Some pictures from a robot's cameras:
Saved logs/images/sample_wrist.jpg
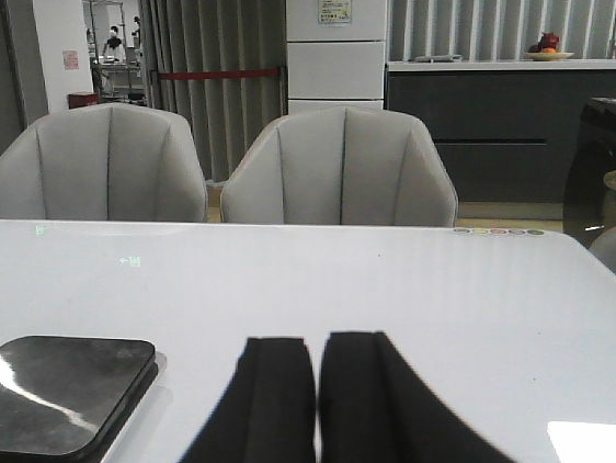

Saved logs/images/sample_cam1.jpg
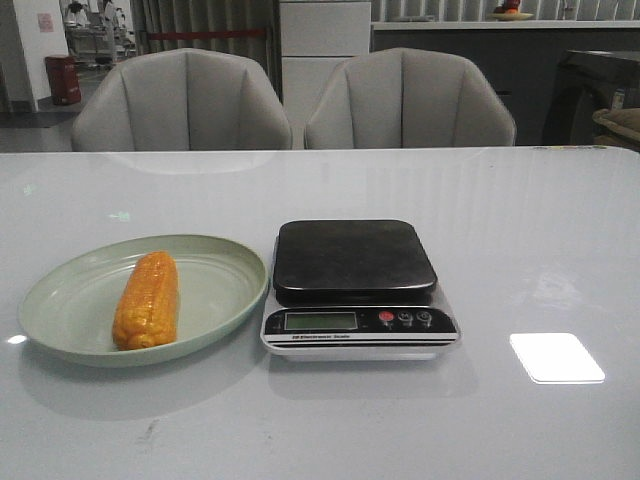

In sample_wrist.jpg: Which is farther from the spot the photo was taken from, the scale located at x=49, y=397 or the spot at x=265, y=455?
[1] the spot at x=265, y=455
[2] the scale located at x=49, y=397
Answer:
[2]
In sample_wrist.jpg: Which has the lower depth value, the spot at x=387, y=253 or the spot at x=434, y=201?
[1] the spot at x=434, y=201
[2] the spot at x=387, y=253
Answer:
[2]
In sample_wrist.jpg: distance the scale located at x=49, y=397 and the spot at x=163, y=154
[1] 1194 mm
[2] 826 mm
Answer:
[2]
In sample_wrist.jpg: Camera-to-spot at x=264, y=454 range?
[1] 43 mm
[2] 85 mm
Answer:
[2]
